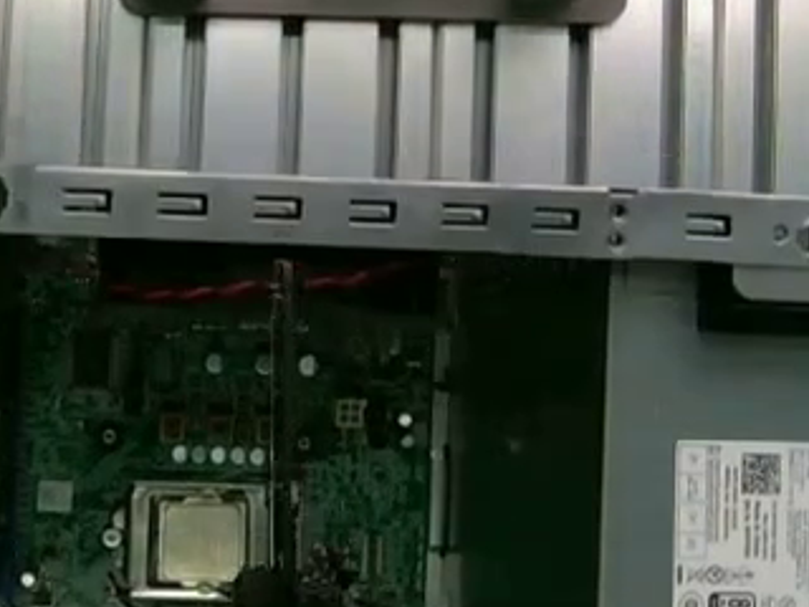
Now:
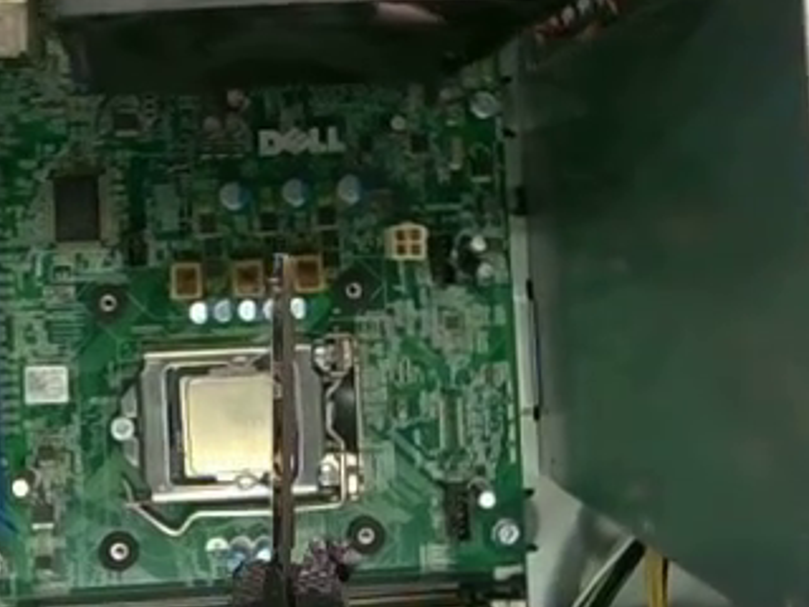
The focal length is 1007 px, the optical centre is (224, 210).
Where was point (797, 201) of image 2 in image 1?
[593, 476]
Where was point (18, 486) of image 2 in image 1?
[26, 577]
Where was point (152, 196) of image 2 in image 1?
[152, 355]
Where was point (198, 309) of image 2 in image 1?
[179, 451]
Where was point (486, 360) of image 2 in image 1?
[404, 509]
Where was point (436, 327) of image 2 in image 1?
[367, 478]
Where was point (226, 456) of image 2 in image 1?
[191, 566]
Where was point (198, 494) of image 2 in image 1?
[167, 594]
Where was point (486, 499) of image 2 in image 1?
out of view
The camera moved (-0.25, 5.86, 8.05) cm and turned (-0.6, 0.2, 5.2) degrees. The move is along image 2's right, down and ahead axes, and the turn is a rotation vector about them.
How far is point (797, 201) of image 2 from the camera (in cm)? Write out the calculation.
Match in image 1: (593, 476)
Lens distortion: small
Corrected for the turn = (593, 476) rotated by (0.6, -0.2, -5.2) degrees = (610, 430)
Parallax in y = 430 - 201 = 229 px
Pixels from centre = 430 - 210 = 220 px
Depth = (focal length · move down - pixels from centre · move ahead) / parallax = (1007 · 5.86 - 220 · 8.05) / 229 = (5901.02 - 1771) / 229 = 4130.02 / 229 = 18.0 cm
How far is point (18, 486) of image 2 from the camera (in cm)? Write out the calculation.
Match in image 1: (26, 577)
Lens distortion: small
Corrected for the turn = (26, 577) rotated by (0.6, -0.2, -5.2) degrees = (57, 582)
Parallax in y = 582 - 486 = 96 px
Pixels from centre = 582 - 210 = 372 px
Depth = (focal length · move down - pixels from centre · move ahead) / parallax = (1007 · 5.86 - 372 · 8.05) / 96 = (5901.02 - 2994.6) / 96 = 2906.42 / 96 = 30.3 cm
